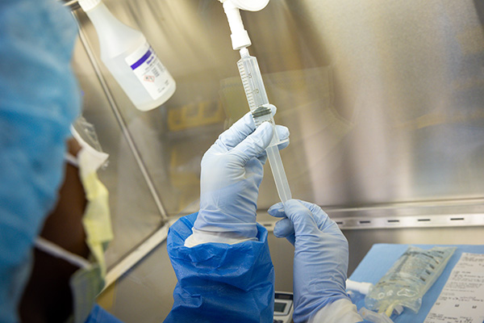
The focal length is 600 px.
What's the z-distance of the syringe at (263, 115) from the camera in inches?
It's 31.4 inches away.
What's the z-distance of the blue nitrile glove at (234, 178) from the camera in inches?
It's 30.4 inches away.
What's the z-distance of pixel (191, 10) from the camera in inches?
It's 38.6 inches away.
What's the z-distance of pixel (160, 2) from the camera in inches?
It's 38.2 inches away.
